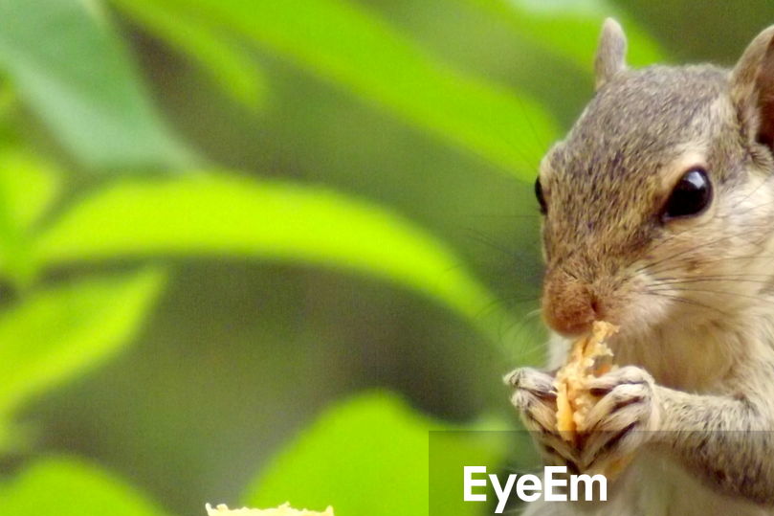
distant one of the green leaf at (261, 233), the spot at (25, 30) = green leaf at (261, 233)
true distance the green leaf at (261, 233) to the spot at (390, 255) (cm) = 2.3
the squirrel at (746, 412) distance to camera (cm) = 46.1
